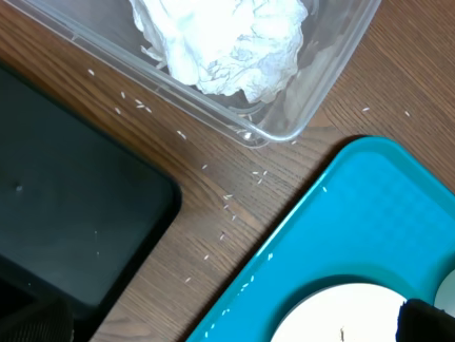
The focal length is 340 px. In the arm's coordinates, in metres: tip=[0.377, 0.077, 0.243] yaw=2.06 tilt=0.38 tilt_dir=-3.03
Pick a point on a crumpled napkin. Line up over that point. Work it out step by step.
Crumpled napkin: at (225, 42)
Spot straight below the gripper: (197, 197)
Offset right in the picture ≈ 0.022 m
Offset up in the picture ≈ 0.140 m
Picture right, in the arm's axes = (cos(yaw), sin(yaw)) = (cos(2.06), sin(2.06)) = (-0.470, 0.883)
Picture up, in the arm's axes = (-sin(yaw), cos(yaw)) = (-0.883, -0.470)
Move = offset right × picture right + offset up × picture up = 0.022 × (-0.470, 0.883) + 0.140 × (-0.883, -0.470) = (-0.134, -0.046) m
New position = tip + move = (0.377, 0.077) + (-0.134, -0.046) = (0.243, 0.031) m
Distance to move = √((-0.134)² + (-0.046)²) = 0.142 m
Lined up before moving (within 0.02 m)? 0.142 ≥ 0.02, so no
